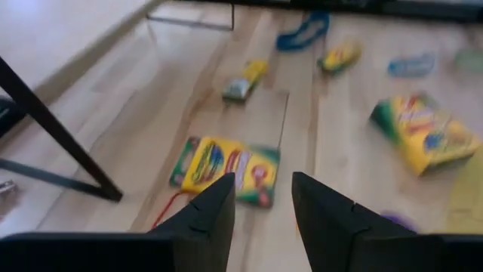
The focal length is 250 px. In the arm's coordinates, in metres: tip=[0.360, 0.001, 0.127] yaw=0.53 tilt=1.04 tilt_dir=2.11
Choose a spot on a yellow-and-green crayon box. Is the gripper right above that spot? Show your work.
Yellow-and-green crayon box: at (433, 140)
Spot straight below the gripper: (257, 261)
Error right in the image ≈ 0.201 m
Error up in the image ≈ 0.118 m
Image right, in the arm's axes = (cos(yaw), sin(yaw)) = (cos(0.53), sin(0.53)) = (0.863, 0.506)
Image up, in the arm's axes = (-sin(yaw), cos(yaw)) = (-0.506, 0.863)
Move = error right * image right + error up * image up = 0.201 * (0.863, 0.506) + 0.118 * (-0.506, 0.863) = (0.114, 0.204) m
New position = tip + move = (0.360, 0.001) + (0.114, 0.204) = (0.474, 0.205) m
Length of the move = sqrt(0.114^2 + 0.204^2) = 0.234 m
Lined up (within 0.02 m)? 0.234 >= 0.02, so no
